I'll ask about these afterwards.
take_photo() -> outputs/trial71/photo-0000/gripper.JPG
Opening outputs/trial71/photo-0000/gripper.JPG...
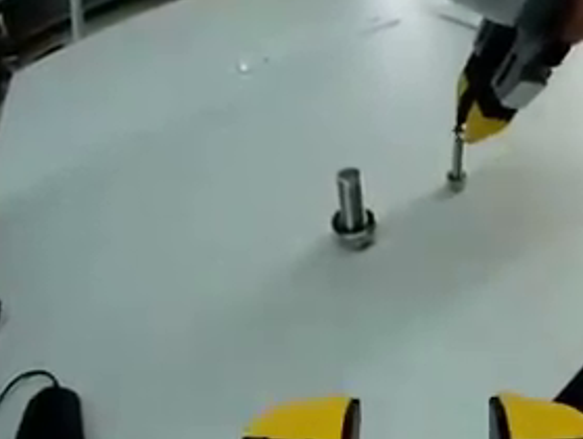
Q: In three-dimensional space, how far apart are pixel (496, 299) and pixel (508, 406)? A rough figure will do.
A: roughly 0.23 m
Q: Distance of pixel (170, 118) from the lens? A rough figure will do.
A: roughly 0.57 m
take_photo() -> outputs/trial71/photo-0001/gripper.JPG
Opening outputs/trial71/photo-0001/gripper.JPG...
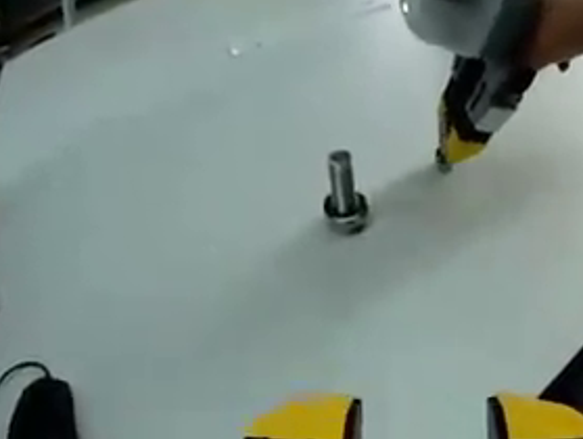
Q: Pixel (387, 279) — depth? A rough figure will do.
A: roughly 0.32 m
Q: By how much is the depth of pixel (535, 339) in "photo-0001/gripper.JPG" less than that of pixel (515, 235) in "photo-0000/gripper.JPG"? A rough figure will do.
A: 0.08 m
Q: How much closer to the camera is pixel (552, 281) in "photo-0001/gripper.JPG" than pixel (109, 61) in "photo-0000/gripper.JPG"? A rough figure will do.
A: 0.50 m
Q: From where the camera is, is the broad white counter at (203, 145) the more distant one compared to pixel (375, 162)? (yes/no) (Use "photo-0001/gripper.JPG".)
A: yes
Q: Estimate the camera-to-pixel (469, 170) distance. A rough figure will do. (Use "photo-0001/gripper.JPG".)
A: roughly 0.38 m
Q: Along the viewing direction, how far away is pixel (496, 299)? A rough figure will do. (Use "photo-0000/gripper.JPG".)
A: roughly 0.30 m
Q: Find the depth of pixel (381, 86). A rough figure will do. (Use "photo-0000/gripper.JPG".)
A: roughly 0.54 m
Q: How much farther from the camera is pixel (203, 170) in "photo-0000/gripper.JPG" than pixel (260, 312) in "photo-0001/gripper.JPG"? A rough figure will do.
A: 0.15 m
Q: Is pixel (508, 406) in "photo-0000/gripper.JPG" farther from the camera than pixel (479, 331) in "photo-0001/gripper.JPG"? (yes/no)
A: no
